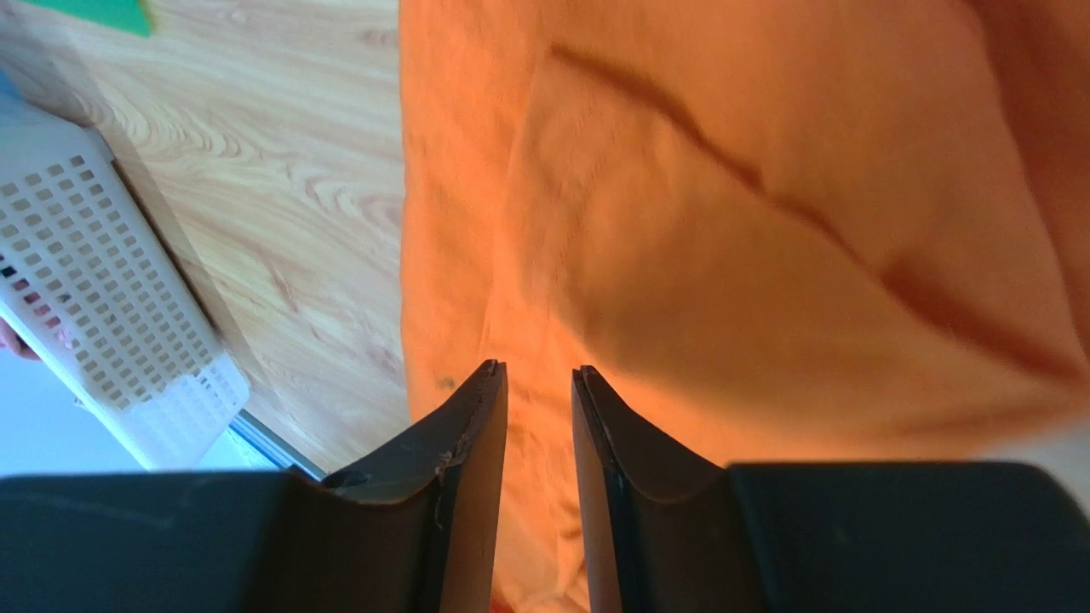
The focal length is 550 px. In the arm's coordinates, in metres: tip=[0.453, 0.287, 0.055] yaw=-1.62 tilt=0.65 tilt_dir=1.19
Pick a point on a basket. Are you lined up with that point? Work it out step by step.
Basket: pixel (103, 333)
Where the gripper would land if lowered vertically: (599, 304)
Offset right in the picture ≈ -0.364 m
Offset up in the picture ≈ -0.152 m
Picture right, in the arm's axes = (cos(yaw), sin(yaw)) = (cos(-1.62), sin(-1.62)) = (-0.049, -0.999)
Picture up, in the arm's axes = (-sin(yaw), cos(yaw)) = (0.999, -0.049)
Move = offset right × picture right + offset up × picture up = -0.364 × (-0.049, -0.999) + (-0.152) × (0.999, -0.049) = (-0.134, 0.371) m
Goal = tip + move = (0.453, 0.287) + (-0.134, 0.371) = (0.319, 0.658) m
Distance to move = √((-0.134)² + 0.371²) = 0.394 m
Lined up (within 0.02 m)? 0.394 ≥ 0.02, so no
